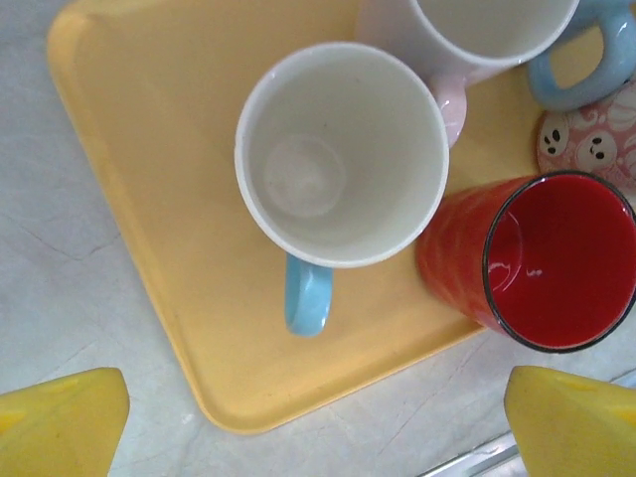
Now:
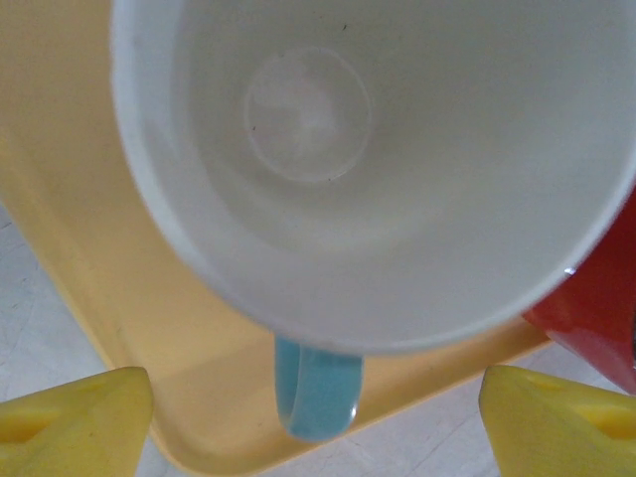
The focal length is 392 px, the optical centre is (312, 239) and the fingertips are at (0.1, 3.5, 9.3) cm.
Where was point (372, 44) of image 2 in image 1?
[341, 134]
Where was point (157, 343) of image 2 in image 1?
[202, 328]
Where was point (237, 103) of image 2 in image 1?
[261, 168]
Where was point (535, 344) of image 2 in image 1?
[469, 331]
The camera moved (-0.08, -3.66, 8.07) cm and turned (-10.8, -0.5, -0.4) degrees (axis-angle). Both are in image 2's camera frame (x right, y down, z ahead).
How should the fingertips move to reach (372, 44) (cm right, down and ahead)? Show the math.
In image 1: (341, 134)
Lens distortion: small
With the camera's turn undone = (341, 134) rotated by (10.8, 0.5, 0.4) degrees = (348, 50)
Parallax in x = 348 − 372 = -24 px
Pixels from centre = 348 − 312 = 36 px
Depth = (focal length × move right − pixels from centre × move ahead) / parallax = (392 × (-0.08) − 36 × 8.07) / (-24) = (-31.36 − 290.52) / (-24) = -321.88 / (-24) = 13.4 cm
Right of the camera = (x − centre x) × depth / focal length = (372 − 312) × 13.4 / 392 = 2.1 cm
Down from the camera = (y − centre y) × depth / focal length = (44 − 239) × 13.4 / 392 = -6.7 cm
From the fingertips = (right, down, depth) − fingertips = (2.1, -6.7, 13.4) − (0.1, 3.5, 9.3) = (2.0, -10.2, 4.1) cm
Between the fingers? no
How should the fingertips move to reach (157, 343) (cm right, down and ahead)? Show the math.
In image 1: (202, 328)
Lens distortion: small
With the camera's turn undone = (202, 328) rotated by (10.8, 0.5, 0.4) degrees = (208, 252)
Parallax in y = 252 − 343 = -91 px
Pixels from centre = 252 − 239 = 13 px
Depth = (focal length × move down − pixels from centre × move ahead) / parallax = (392 × (-3.66) − 13 × 8.07) / (-91) = (-1434.72 − 104.91) / (-91) = -1539.63 / (-91) = 16.9 cm
Right of the camera = (x − centre x) × depth / focal length = (157 − 312) × 16.9 / 392 = -6.7 cm
Down from the camera = (y − centre y) × depth / focal length = (343 − 239) × 16.9 / 392 = 4.5 cm
From the fingertips = (right, down, depth) − fingertips = (-6.7, 4.5, 16.9) − (0.1, 3.5, 9.3) = (-6.8, 1.0, 7.6) cm
Between the fingers? no
